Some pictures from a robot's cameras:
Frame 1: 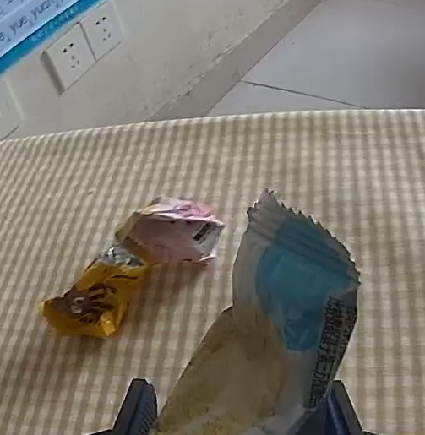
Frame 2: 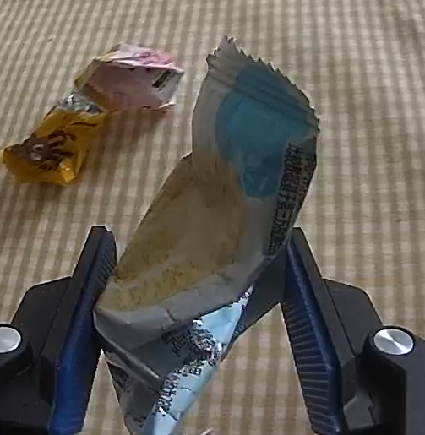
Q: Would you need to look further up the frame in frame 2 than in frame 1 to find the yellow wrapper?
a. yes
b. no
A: a
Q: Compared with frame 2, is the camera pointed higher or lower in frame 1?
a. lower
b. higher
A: b
